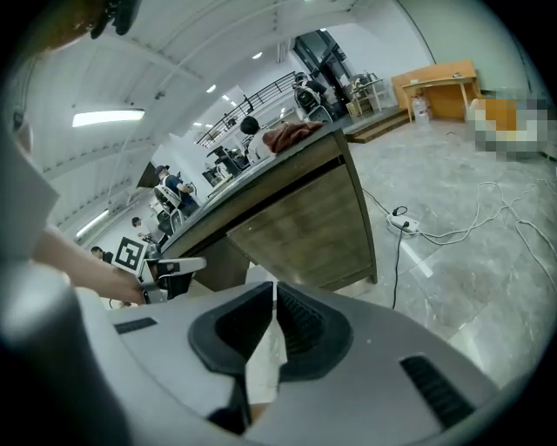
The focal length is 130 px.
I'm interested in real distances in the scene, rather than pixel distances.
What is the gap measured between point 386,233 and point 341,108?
5572 mm

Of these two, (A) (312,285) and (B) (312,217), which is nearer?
(B) (312,217)

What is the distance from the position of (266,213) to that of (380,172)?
151.6 centimetres

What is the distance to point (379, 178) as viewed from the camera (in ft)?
3.725

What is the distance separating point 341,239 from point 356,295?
1.501ft

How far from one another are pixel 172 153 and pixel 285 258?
368.0 centimetres

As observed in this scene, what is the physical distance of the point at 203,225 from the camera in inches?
13.90

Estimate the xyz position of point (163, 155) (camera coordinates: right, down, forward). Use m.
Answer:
(-2.995, -1.666, 2.627)

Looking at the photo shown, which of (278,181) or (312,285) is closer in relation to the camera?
(278,181)

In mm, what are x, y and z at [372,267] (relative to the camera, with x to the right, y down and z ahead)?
(424, 217, 484)

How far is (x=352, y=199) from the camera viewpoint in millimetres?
319

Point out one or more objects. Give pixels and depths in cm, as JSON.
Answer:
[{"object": "cabinet door", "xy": [305, 230], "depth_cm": 36.9}, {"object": "reddish cloth", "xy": [291, 135], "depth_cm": 27.8}]

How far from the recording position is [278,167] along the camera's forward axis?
0.906 feet

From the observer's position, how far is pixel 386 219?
77.0 centimetres

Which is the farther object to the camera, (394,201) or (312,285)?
(394,201)

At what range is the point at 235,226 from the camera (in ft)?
1.203

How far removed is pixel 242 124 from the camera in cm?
142.2

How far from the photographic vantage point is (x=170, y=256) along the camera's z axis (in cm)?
43.2
